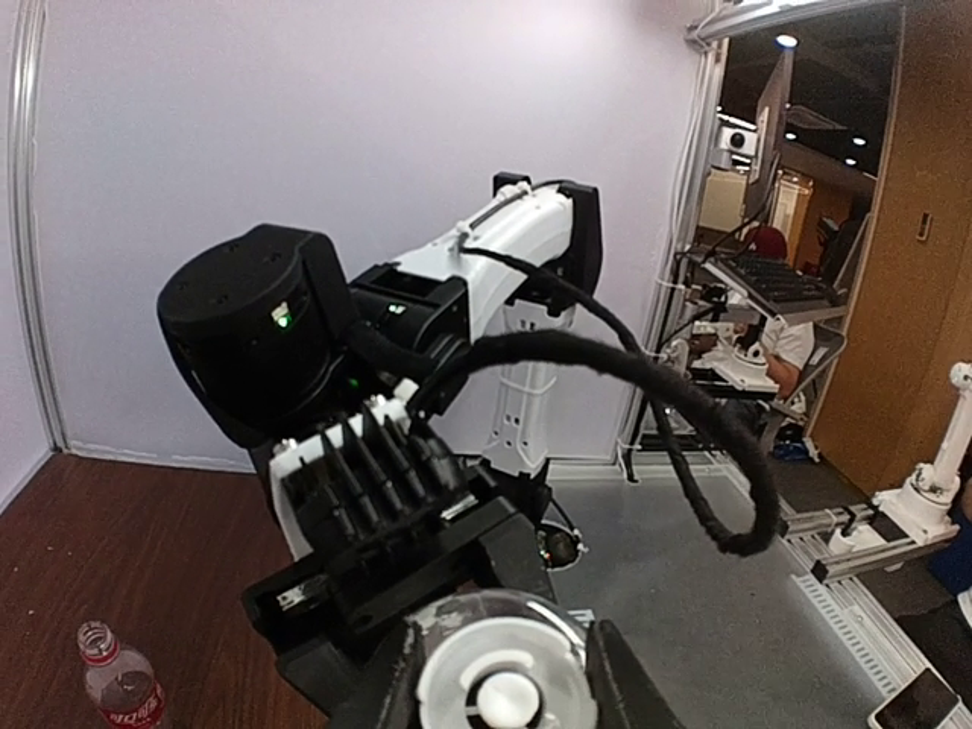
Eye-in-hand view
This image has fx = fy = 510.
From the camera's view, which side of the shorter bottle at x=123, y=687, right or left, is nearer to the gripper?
right
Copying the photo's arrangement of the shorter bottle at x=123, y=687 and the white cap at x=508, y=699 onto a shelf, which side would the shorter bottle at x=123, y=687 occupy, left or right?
left
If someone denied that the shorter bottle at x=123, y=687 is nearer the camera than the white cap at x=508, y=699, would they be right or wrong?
right
